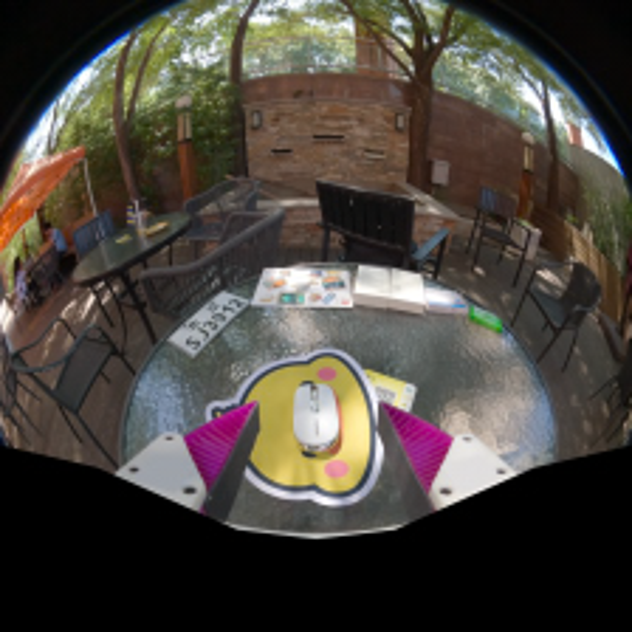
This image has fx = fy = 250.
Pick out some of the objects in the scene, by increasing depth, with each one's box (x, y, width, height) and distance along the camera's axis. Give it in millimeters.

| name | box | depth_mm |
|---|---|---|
| yellow mouse pad | [206, 350, 178, 155] | 255 |
| white computer mouse | [293, 384, 48, 70] | 285 |
| round patio table | [119, 308, 437, 225] | 353 |
| green plastic box | [468, 305, 34, 28] | 458 |
| open white book | [353, 265, 73, 48] | 506 |
| sticker sheet | [251, 268, 102, 40] | 560 |
| gray wicker chair | [141, 209, 144, 110] | 732 |
| black metal chair | [316, 181, 133, 98] | 966 |
| black metal chair | [183, 178, 77, 82] | 2045 |
| lamp post | [175, 96, 23, 104] | 2434 |
| black metal chair | [471, 192, 59, 96] | 3009 |

